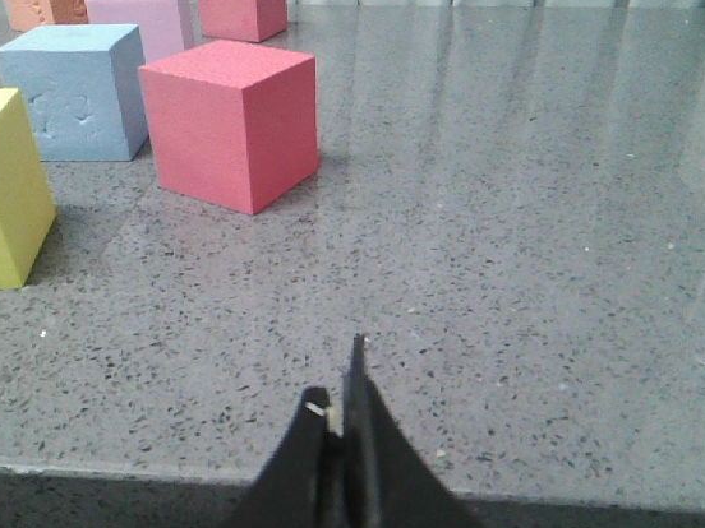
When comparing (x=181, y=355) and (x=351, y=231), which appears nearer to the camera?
(x=181, y=355)

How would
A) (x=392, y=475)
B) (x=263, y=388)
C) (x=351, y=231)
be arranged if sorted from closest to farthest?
1. (x=392, y=475)
2. (x=263, y=388)
3. (x=351, y=231)

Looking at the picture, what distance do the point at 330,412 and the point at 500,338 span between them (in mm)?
138

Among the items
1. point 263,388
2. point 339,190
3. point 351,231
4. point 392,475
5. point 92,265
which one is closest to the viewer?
point 392,475

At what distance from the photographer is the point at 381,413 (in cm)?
10.0

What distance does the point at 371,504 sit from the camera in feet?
0.250

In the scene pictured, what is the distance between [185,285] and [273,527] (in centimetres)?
19.0

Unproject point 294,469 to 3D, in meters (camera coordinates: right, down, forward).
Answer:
(-0.008, 0.027, 0.083)

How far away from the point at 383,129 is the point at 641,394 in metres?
0.239

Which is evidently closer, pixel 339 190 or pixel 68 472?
pixel 68 472

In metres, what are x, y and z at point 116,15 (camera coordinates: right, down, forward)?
(-0.163, -0.172, 0.432)

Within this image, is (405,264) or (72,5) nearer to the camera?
(405,264)

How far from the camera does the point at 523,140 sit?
37.9 cm

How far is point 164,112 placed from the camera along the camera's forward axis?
294mm

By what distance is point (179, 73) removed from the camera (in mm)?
281

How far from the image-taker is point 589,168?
0.347 meters

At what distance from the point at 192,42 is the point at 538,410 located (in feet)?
1.294

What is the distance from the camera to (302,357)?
21.6 cm

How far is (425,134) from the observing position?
387mm

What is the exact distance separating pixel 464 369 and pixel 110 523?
0.393 ft

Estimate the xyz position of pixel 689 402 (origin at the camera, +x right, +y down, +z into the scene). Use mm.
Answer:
(105, 43, 202)

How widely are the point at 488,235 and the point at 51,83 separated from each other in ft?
0.775

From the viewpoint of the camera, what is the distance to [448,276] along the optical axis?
0.259 meters
